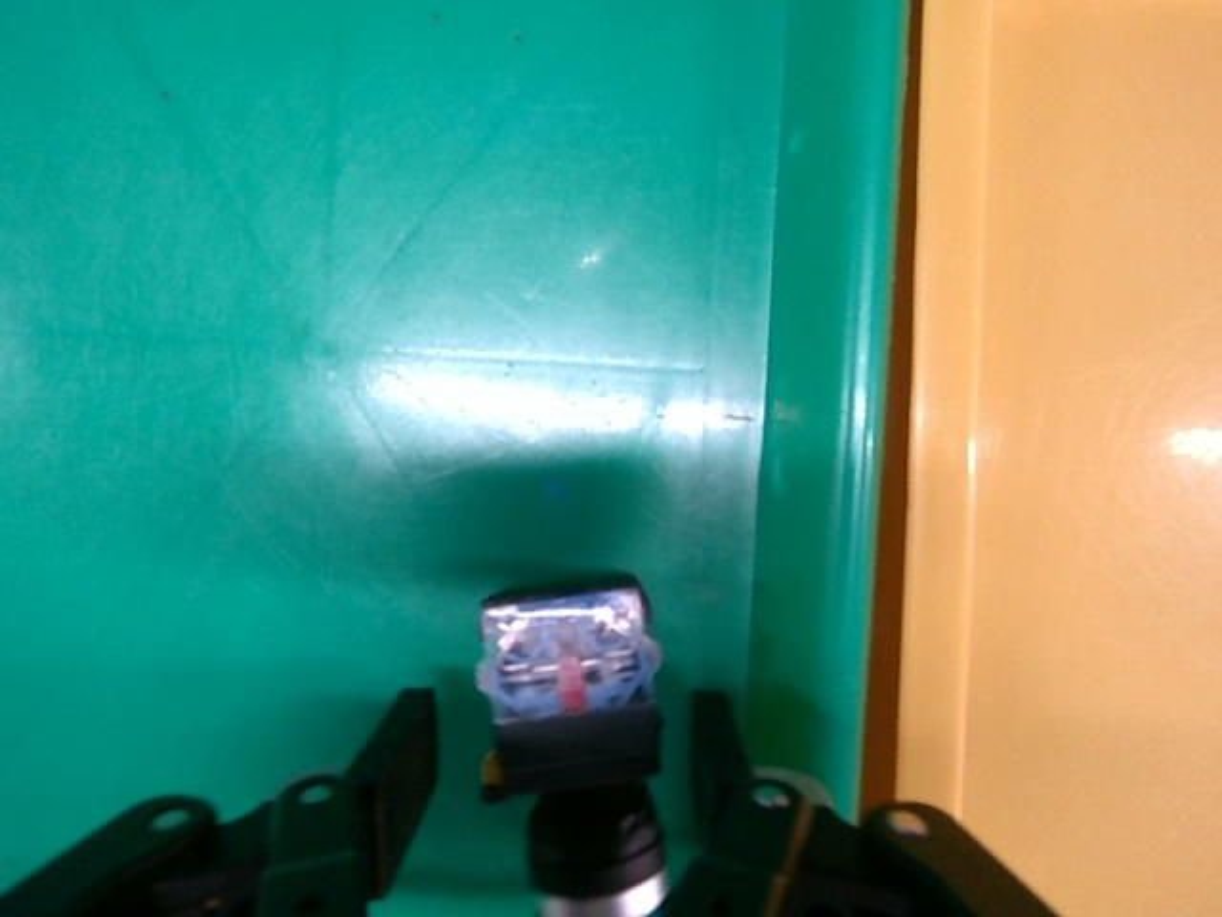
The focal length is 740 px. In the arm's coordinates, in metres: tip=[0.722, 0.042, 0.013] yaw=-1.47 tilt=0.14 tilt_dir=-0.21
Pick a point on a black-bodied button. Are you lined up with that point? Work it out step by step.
Black-bodied button: pixel (568, 677)
Where the gripper would land: (566, 730)
Error right in the image ≈ 0.001 m
Error up in the image ≈ 0.016 m
Image right, in the arm's axes = (cos(yaw), sin(yaw)) = (cos(-1.47), sin(-1.47)) = (0.101, -0.995)
Image up, in the arm's axes = (-sin(yaw), cos(yaw)) = (0.995, 0.101)
Move = error right × image right + error up × image up = 0.001 × (0.101, -0.995) + 0.016 × (0.995, 0.101) = (0.016, 0.001) m
Goal = tip + move = (0.722, 0.042) + (0.016, 0.001) = (0.738, 0.043) m
Length of the move = √(0.016² + 0.001²) = 0.016 m
Lined up (within 0.02 m)? 0.016 < 0.02, so yes
